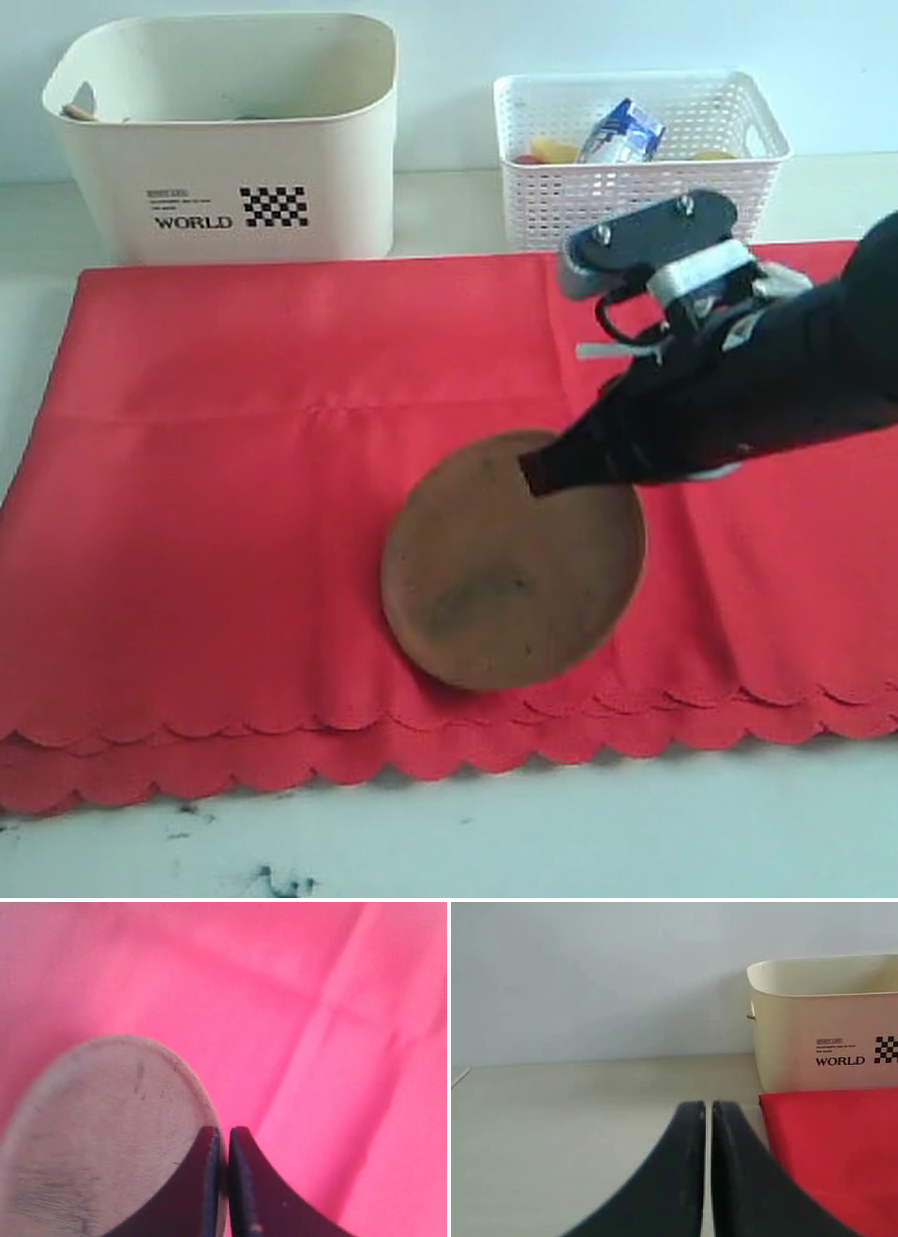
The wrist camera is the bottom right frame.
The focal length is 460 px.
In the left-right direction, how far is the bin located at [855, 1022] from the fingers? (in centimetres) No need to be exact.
17 centimetres right.
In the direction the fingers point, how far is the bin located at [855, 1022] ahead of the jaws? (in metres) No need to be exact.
Around 0.39 metres to go.
